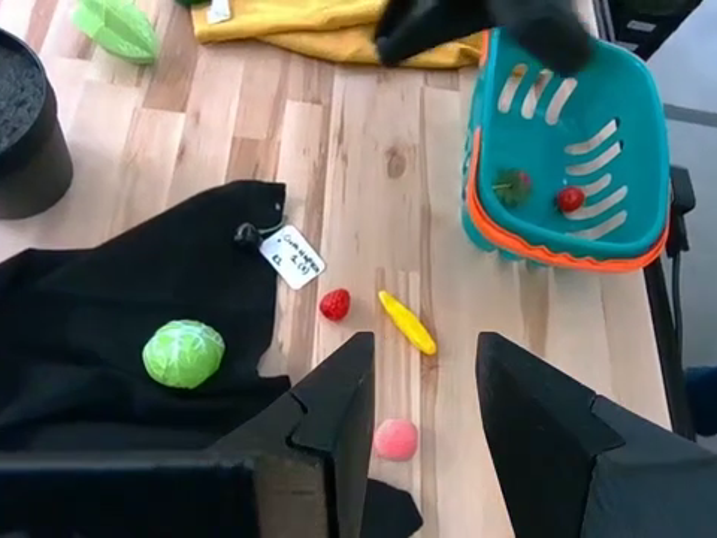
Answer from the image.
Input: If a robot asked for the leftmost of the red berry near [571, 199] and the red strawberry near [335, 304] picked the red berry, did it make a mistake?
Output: Yes
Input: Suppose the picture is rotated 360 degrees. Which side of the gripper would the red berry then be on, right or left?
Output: Right
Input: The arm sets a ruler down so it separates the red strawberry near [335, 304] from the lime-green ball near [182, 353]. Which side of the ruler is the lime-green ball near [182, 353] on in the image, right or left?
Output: Left
